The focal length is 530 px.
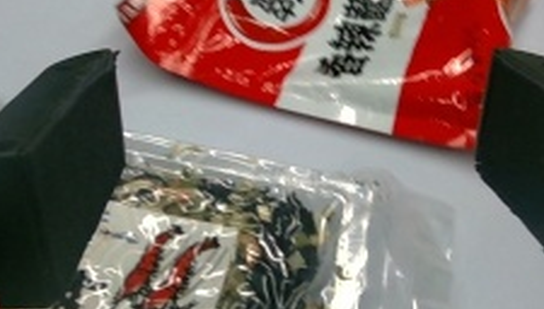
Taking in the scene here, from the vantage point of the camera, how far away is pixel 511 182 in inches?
3.87

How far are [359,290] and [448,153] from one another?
0.289ft

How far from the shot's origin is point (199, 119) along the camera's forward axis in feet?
0.859

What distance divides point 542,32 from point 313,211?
0.191 metres

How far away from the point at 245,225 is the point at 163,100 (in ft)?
0.298

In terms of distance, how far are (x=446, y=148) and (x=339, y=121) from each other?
5.2 centimetres

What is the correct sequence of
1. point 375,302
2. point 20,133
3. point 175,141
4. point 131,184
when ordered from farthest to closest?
point 175,141 → point 131,184 → point 375,302 → point 20,133

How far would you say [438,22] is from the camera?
28.2 cm

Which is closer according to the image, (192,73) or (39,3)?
(192,73)

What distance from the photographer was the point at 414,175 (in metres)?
0.243

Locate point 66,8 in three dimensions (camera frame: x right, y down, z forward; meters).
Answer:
(-0.126, -0.090, 0.314)

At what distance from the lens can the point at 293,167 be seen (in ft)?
0.773

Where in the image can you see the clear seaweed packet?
[216,298]

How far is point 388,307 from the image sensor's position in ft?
0.661

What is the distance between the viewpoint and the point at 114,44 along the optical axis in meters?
0.294

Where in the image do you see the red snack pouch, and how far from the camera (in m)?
(325, 18), 0.300 m

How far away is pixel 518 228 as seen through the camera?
0.228 meters

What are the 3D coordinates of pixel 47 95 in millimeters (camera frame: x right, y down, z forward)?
(-38, -10, 87)
